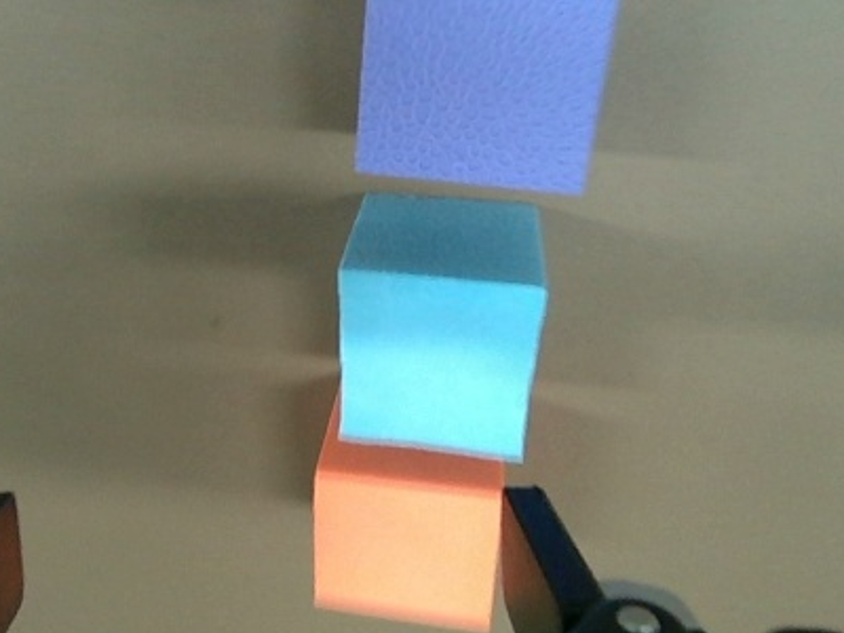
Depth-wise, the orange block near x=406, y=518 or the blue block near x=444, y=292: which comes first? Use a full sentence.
In the depth comparison of the orange block near x=406, y=518 and the blue block near x=444, y=292, the closer one is the blue block.
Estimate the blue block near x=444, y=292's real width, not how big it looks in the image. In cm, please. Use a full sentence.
A gripper closing on the blue block near x=444, y=292 needs an opening of about 5.7cm.
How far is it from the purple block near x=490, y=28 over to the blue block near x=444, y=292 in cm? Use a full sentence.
A straight line from the purple block near x=490, y=28 to the blue block near x=444, y=292 would be 7.6cm long.
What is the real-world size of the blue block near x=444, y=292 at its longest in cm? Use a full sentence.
The physical length of the blue block near x=444, y=292 comes to roughly 8.2cm.
